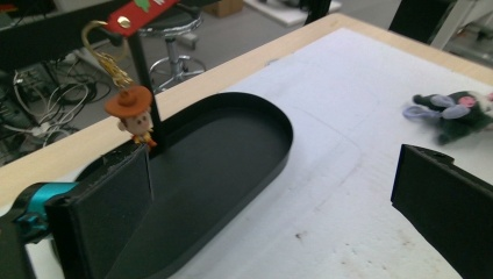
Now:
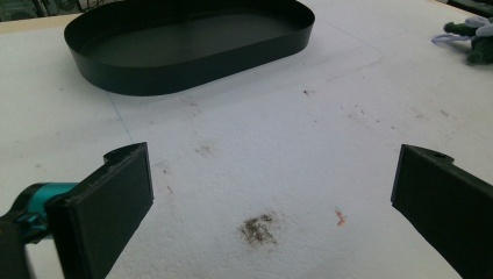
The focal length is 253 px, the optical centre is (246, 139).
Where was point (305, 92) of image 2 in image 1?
[297, 236]
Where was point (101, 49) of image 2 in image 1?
hidden
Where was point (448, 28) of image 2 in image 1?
[417, 100]
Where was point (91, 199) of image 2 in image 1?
on the gripper
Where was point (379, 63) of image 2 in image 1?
[360, 166]
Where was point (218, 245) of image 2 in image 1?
out of view
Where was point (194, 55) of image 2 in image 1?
[183, 204]
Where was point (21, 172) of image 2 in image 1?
out of view
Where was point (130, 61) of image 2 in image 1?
hidden
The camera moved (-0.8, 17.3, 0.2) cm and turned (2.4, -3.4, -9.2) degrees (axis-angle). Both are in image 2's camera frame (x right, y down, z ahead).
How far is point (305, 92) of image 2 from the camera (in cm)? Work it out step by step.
In image 1: (297, 236)
Lens distortion: small
Without the rotation = (297, 236) rotated by (-2.4, 3.4, 9.2) degrees = (296, 258)
Disparity in y = 258 - 92 = 166 px
Pixels from centre = 258 - 139 = 119 px
Depth = (focal length * move down - pixels from centre * move ahead) / disparity = (253 * 17.3 - 119 * 0.2) / 166 = (4376.9 - 23.8) / 166 = 4353.1 / 166 = 26.2 cm
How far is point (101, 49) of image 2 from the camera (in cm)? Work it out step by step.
In image 1: hidden, so can't triangulate
Depth by eye: about 27.8 cm
